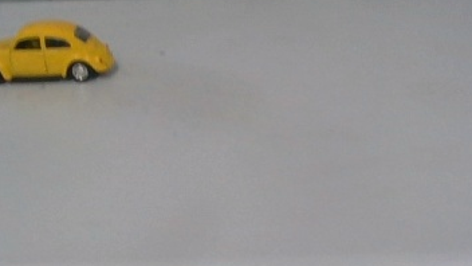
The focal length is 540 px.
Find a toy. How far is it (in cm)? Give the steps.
Location: (48, 47)
Opposite edges: (42, 20), (44, 77)
Size in pixels = √((44 - 42)² + (77 - 20)²) = 57 px
Physical size ≈ 4.9 cm
Depth = focal length × physical size / size in pixels = 540 × 4.9 / 57 = 46.4 cm
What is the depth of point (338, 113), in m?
0.415
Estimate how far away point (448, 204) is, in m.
0.310
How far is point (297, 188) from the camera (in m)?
0.330
